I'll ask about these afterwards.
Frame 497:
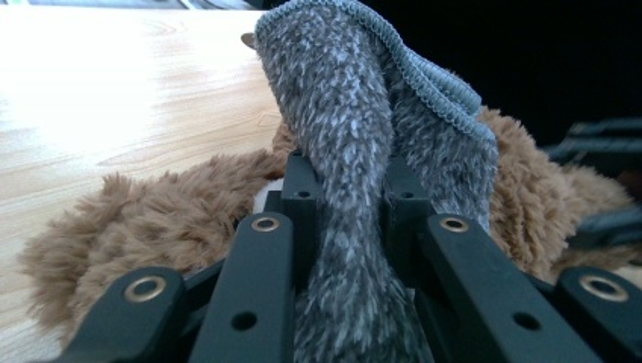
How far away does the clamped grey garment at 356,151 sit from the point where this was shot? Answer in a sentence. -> In camera coordinates, the clamped grey garment at 356,151 has a depth of 9.1 cm.
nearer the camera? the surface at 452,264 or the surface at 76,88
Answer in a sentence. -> Of the surface at 76,88 and the surface at 452,264, the one nearer the lens is the surface at 452,264.
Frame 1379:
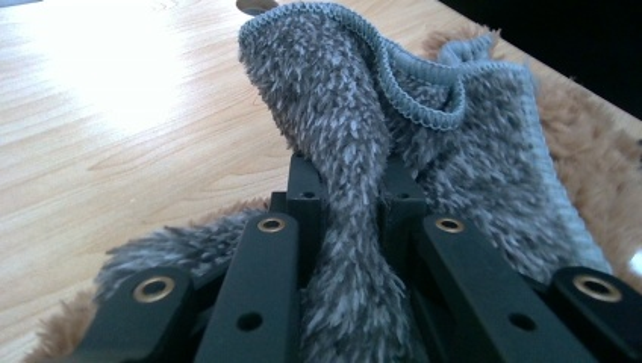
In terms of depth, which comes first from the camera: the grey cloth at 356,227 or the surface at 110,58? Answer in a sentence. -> Comparing how far the grey cloth at 356,227 and the surface at 110,58 are from the camera, the nearer is the grey cloth at 356,227.
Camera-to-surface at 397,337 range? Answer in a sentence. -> The camera sees the surface at 397,337 at a depth of 7.3 cm.
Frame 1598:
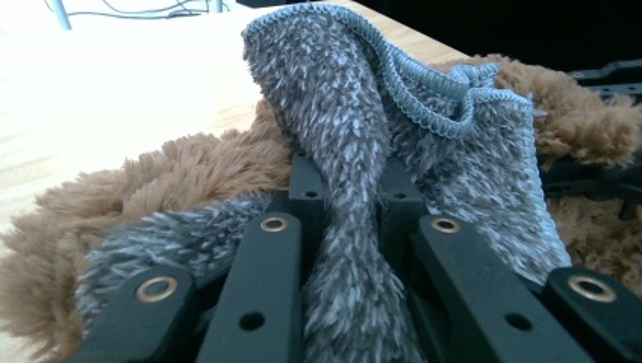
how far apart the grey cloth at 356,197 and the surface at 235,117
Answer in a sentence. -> The straight-line distance between the grey cloth at 356,197 and the surface at 235,117 is 22.5 cm.
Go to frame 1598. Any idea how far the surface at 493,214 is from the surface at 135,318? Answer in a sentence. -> As the crow flies, the surface at 493,214 to the surface at 135,318 is 9.6 cm.
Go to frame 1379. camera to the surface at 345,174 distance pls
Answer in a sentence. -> The surface at 345,174 lies at roughly 9.1 cm from the camera.
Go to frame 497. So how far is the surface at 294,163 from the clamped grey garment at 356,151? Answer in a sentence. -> The Euclidean distance from the surface at 294,163 to the clamped grey garment at 356,151 measures 1.9 cm.
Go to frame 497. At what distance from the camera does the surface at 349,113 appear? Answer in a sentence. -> The distance between the lens and the surface at 349,113 is 9.5 cm.
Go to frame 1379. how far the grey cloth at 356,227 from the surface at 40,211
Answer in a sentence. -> The distance separating the grey cloth at 356,227 and the surface at 40,211 is roughly 20.4 cm.
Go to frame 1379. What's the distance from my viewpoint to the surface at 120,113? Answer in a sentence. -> The z-distance from the camera to the surface at 120,113 is 24.4 cm.
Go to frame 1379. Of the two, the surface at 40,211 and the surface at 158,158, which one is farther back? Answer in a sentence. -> Seen from the camera, of the surface at 40,211 and the surface at 158,158 the further one is the surface at 158,158.
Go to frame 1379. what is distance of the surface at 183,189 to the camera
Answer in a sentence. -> The estimated depth of the surface at 183,189 from the camera is 21.6 cm.
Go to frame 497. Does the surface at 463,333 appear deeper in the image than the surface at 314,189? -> nope
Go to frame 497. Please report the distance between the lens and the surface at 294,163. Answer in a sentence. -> The depth of the surface at 294,163 is 9.8 cm.
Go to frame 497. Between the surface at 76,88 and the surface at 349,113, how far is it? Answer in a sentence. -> The surface at 349,113 and the surface at 76,88 sit about 25.5 cm from each other.
